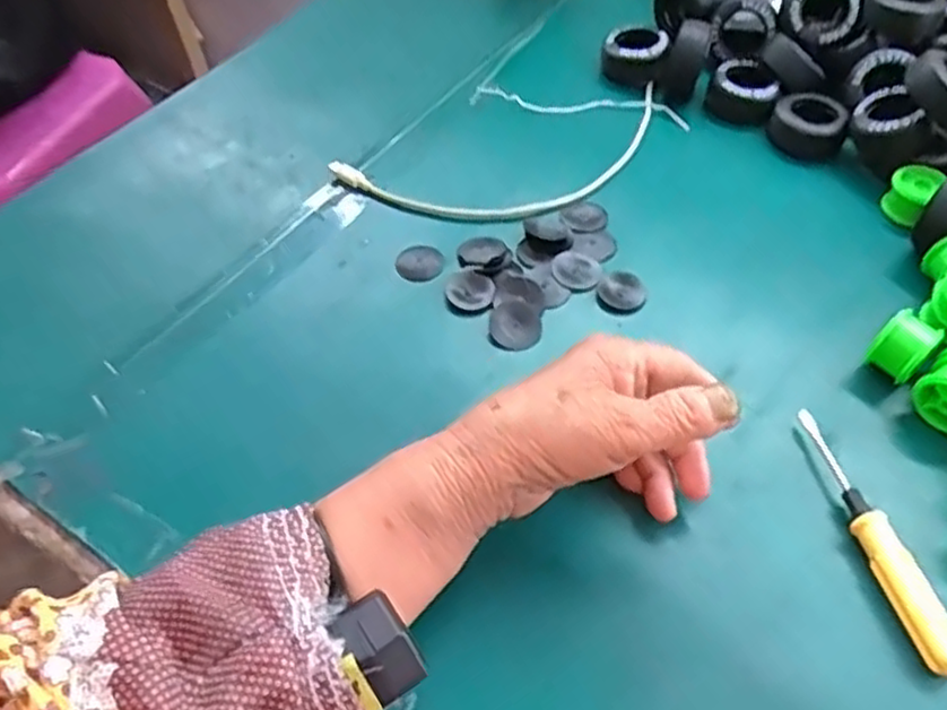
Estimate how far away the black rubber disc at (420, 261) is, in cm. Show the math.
Edge pixels: (394, 262), (445, 262)
True span ≈ 3.0 cm
Span in pixels = 445 - 394 = 51 px
Focal length ≈ 800 px
Distance = focal length * true span / span in pixels = 800 * 3.0 / 51 = 47.1 cm
